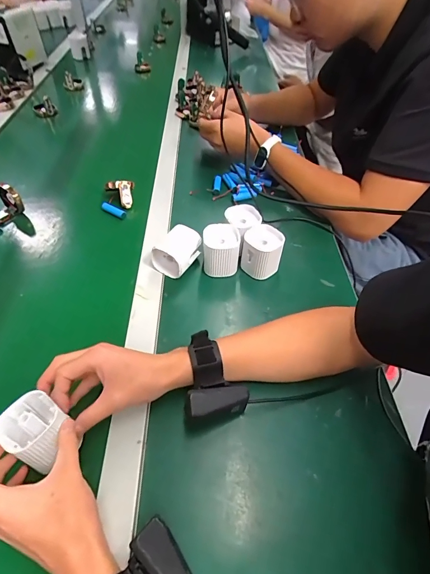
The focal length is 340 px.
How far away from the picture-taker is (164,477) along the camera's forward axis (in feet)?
1.169

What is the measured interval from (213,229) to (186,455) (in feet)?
1.027

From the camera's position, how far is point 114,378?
0.356 m

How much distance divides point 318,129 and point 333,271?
777mm

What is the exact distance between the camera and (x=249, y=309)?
0.517 meters

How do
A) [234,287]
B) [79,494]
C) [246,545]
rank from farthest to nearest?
[234,287] → [246,545] → [79,494]

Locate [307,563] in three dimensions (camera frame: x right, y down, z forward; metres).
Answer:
(0.087, 0.260, 0.321)

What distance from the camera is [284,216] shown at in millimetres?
647

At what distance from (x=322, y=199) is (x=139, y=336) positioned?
1.423 ft

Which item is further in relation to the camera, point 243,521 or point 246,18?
point 246,18

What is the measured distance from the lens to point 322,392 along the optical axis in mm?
423

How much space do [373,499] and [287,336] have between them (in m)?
0.183

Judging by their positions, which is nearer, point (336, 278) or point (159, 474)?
point (159, 474)

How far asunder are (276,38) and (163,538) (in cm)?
254.6

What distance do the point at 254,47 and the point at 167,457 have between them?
5.231 feet

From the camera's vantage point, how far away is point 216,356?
0.386 metres

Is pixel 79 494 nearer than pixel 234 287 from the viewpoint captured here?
Yes

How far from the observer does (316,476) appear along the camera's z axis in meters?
0.360

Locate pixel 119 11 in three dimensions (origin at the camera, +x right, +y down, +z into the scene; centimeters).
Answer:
(-56.1, -161.8, 200.9)

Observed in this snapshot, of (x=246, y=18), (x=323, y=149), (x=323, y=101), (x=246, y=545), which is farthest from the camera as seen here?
(x=246, y=18)

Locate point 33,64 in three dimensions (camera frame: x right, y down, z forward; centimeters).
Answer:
(-63.6, -77.7, 119.7)

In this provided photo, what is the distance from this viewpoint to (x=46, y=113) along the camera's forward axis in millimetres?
946

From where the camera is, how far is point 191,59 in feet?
5.165
